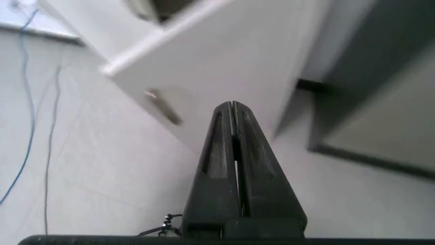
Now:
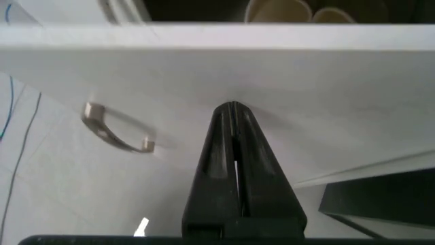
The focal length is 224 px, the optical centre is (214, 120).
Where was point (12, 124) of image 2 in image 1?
[36, 133]
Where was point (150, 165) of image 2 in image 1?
[160, 144]
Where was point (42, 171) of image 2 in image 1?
[69, 166]
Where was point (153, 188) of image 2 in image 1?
[166, 162]
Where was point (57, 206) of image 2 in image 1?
[87, 192]
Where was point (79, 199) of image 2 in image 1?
[105, 183]
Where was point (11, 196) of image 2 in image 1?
[47, 191]
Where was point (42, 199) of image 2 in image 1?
[73, 189]
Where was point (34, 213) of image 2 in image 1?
[69, 201]
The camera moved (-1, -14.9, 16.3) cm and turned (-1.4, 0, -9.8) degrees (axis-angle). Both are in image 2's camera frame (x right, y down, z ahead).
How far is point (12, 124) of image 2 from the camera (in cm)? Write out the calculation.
In image 1: (36, 133)
Lens distortion: small
With the camera's turn undone = (36, 133) rotated by (1.4, 0, 9.8) degrees = (37, 97)
Disparity in y = 97 - 124 = -27 px
Pixels from centre = 97 - 120 = -23 px
Depth = (focal length · move down - pixels from centre · move ahead) / disparity = (224 · (-14.9) - (-23) · 16.3) / (-27) = (-3337.6 - (-374.9)) / (-27) = -2962.7 / (-27) = 109.7 cm
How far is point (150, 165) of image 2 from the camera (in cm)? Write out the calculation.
In image 1: (160, 144)
Lens distortion: small
With the camera's turn undone = (160, 144) rotated by (1.4, 0, 9.8) degrees = (157, 129)
Disparity in y = 129 - 165 = -36 px
Pixels from centre = 129 - 120 = 9 px
Depth = (focal length · move down - pixels from centre · move ahead) / disparity = (224 · (-14.9) - 9 · 16.3) / (-36) = (-3337.6 - 146.7) / (-36) = -3484.3 / (-36) = 96.8 cm
